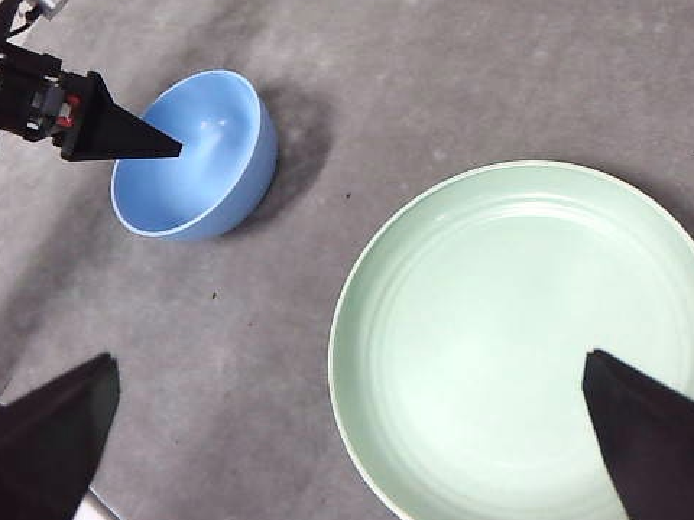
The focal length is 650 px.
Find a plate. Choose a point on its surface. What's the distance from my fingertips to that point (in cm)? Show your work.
Where the fingertips would meet: pixel (356, 372), depth ≈ 12.3 cm
Plate: pixel (529, 348), depth ≈ 34.1 cm
Forward = object depth - fingertip depth = 34.1 - 12.3 = 21.8 cm
Right of the fingertips ≈ 9.2 cm
Down from the fingertips ≈ 4.0 cm
Distance = sqrt(forward^2 + right^2 + down^2) = sqrt(21.8^2 + 9.2^2 + 4.0^2) = 24.0 cm
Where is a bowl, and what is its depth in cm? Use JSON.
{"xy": [217, 153], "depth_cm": 51.8}
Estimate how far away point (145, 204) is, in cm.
48.5
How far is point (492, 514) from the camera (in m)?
0.313
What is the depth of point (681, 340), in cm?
30.3
